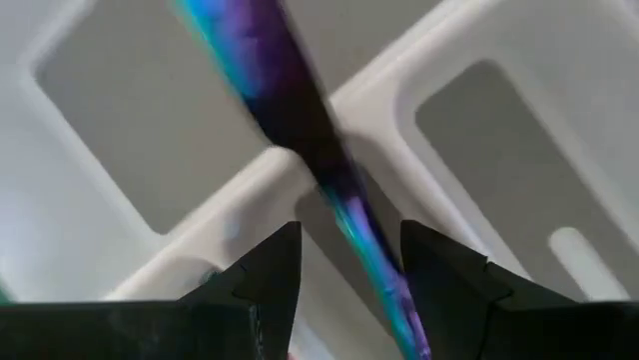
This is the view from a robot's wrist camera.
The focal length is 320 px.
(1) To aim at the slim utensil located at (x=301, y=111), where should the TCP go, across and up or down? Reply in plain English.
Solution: 17mm to the left and 41mm up to line up with the slim utensil located at (x=301, y=111).
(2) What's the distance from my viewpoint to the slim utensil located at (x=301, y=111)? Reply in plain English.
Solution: 109mm or so.
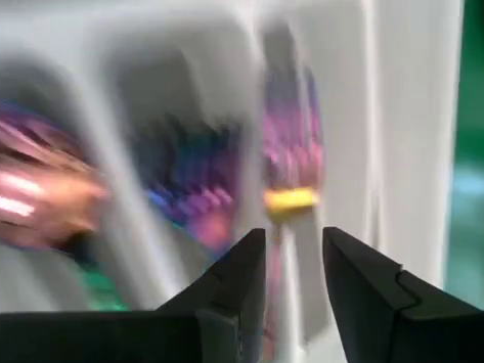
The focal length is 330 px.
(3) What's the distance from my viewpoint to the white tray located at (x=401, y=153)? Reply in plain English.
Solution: 229mm or so.
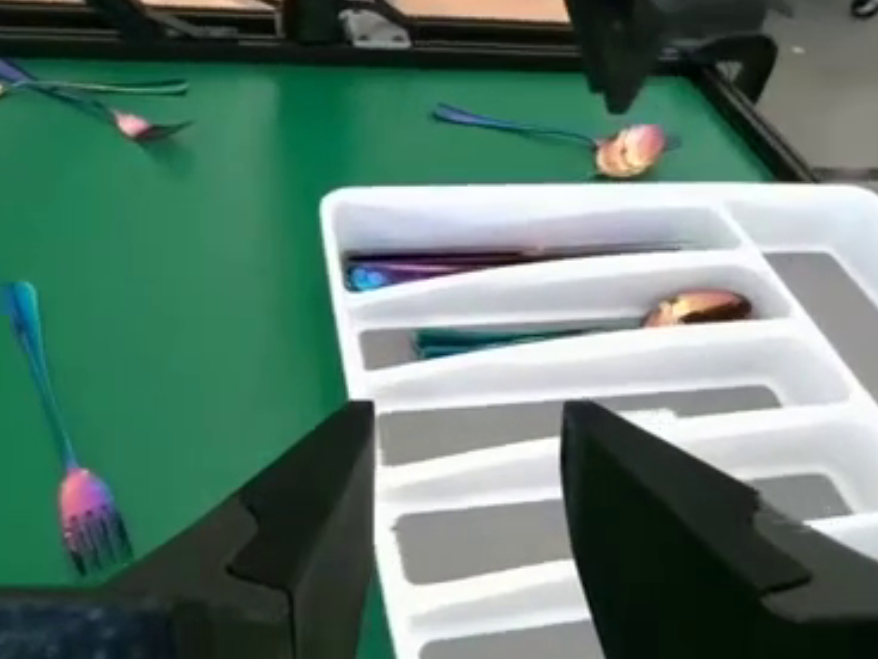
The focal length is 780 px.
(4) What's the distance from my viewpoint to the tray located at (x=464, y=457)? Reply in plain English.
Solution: 363mm or so.
